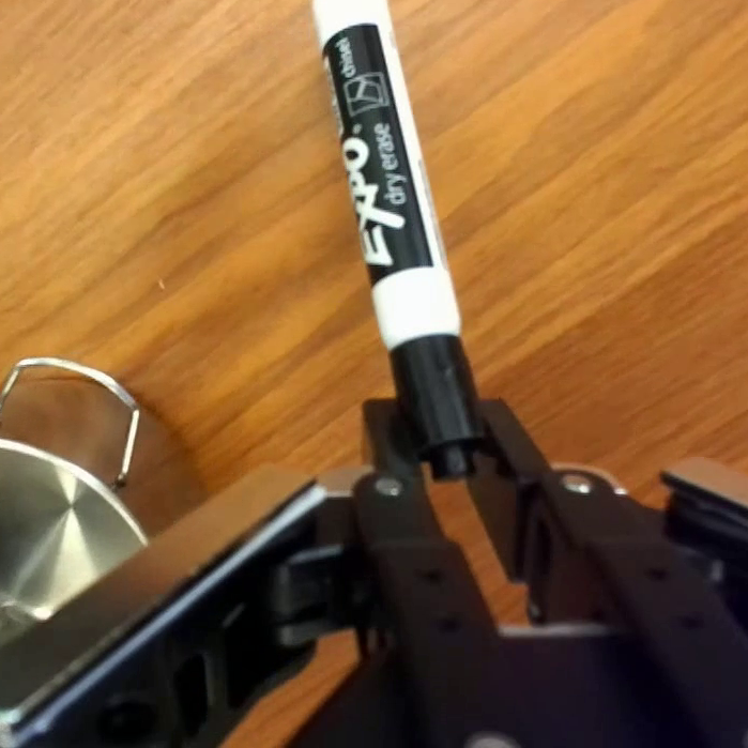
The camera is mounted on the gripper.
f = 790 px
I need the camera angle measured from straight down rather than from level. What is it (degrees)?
14
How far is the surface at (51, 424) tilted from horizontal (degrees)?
85
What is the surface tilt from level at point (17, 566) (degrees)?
6
